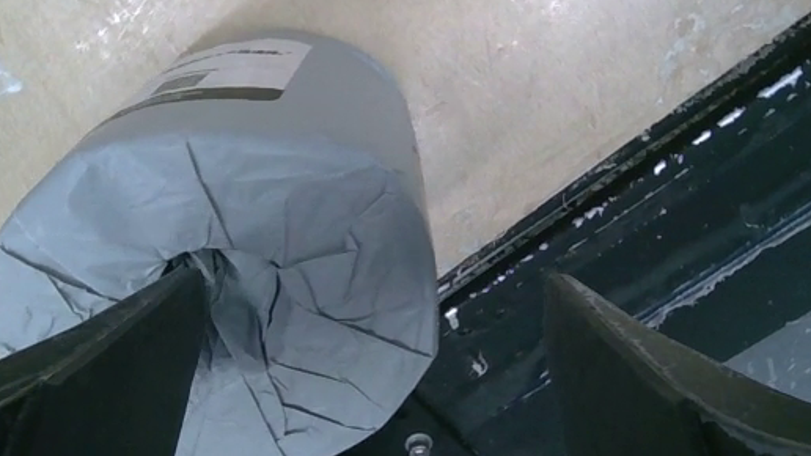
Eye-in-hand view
How far is the grey paper towel roll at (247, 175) beyond where the jaws currently end, along the gripper axis? Say it as you would aloud.
Answer:
Eighteen millimetres
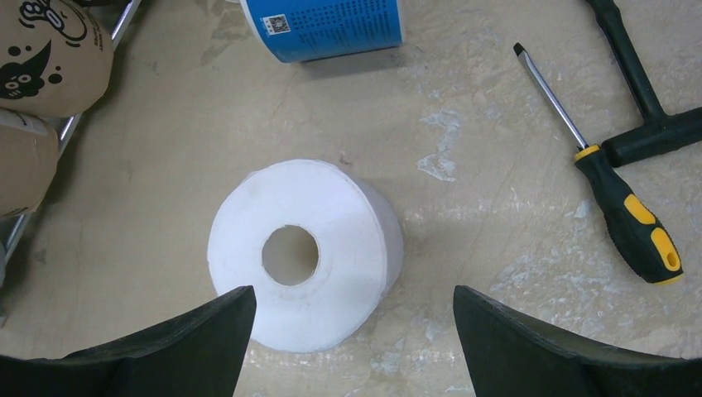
How far is the white roll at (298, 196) beyond where the jaws currently end, along the gripper axis? Say it as you would aloud.
Answer:
Seventy-four millimetres
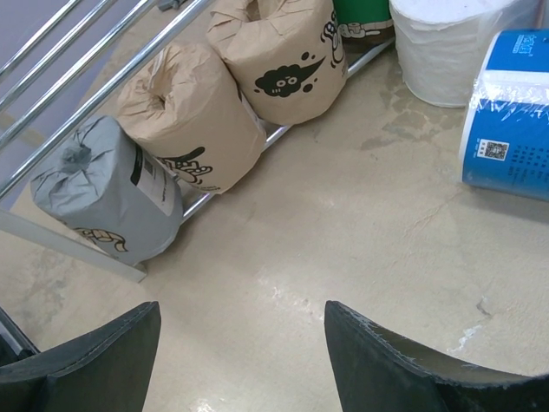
How far is the white roll at (446, 28) beyond where the jaws currently end, along the gripper axis? Say it as you would aloud.
Answer:
Two hundred three millimetres
